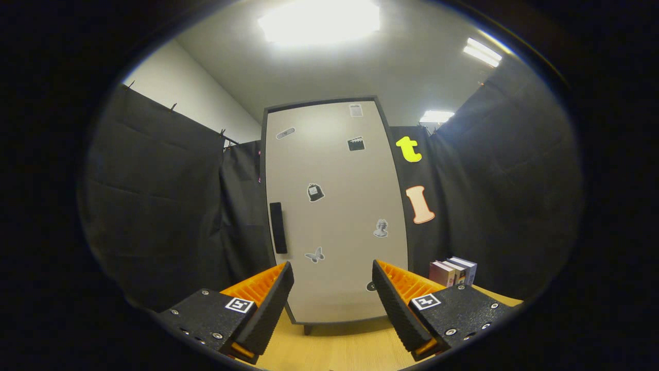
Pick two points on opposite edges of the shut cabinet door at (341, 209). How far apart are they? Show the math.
True span ≈ 33.2 cm
Endpoints: (271, 218), (402, 203)
Span in the image = √((402 - 271)² + (218 - 203)²) = 132 px
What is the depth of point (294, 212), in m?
0.407
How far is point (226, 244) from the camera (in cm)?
107.6
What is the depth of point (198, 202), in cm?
100.7
